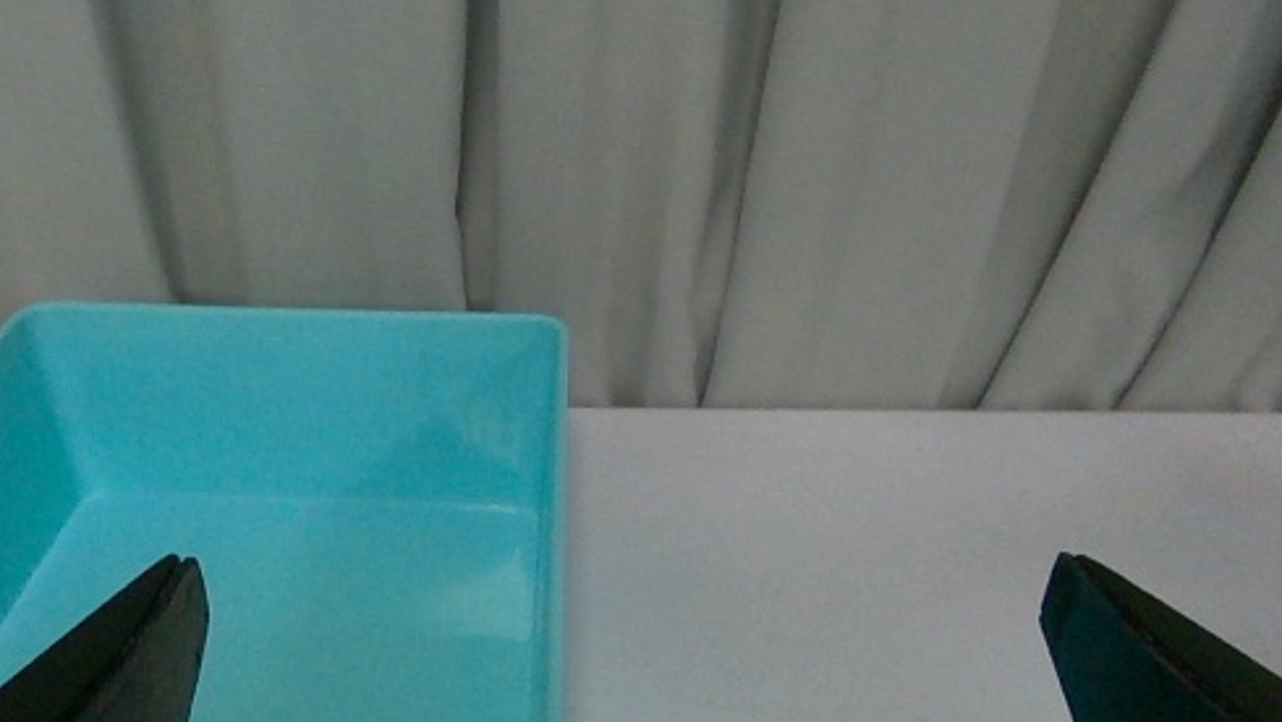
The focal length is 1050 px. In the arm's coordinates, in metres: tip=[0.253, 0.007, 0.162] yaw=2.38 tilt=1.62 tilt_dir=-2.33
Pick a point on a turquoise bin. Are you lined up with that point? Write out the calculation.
Turquoise bin: pixel (71, 487)
Where the gripper would land if lowered vertically: below the picture
Gap right in the picture ≈ -0.211 m
Gap up in the picture ≈ 0.318 m
Picture right, in the arm's axes = (cos(yaw), sin(yaw)) = (cos(2.38), sin(2.38)) = (-0.724, 0.690)
Picture up, in the arm's axes = (-sin(yaw), cos(yaw)) = (-0.690, -0.724)
Move = gap right × picture right + gap up × picture up = -0.211 × (-0.724, 0.690) + 0.318 × (-0.690, -0.724) = (-0.067, -0.376) m
Goal = tip + move = (0.253, 0.007) + (-0.067, -0.376) = (0.186, -0.369) m
Distance to move = √((-0.067)² + (-0.376)²) = 0.382 m
Lined up (within 0.02 m)? 0.382 ≥ 0.02, so no
